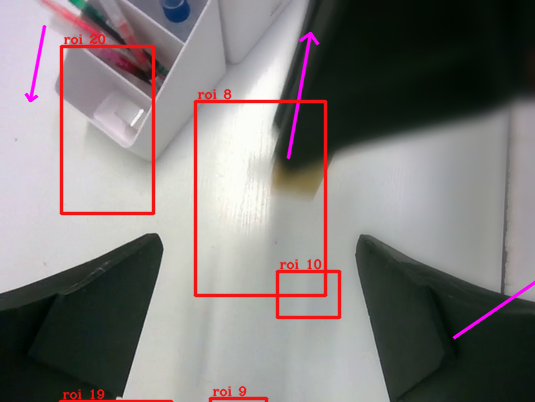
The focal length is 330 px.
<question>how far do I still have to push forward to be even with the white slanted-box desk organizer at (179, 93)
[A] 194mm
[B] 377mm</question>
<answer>[A] 194mm</answer>
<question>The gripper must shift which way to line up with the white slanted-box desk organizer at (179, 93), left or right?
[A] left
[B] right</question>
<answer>[A] left</answer>
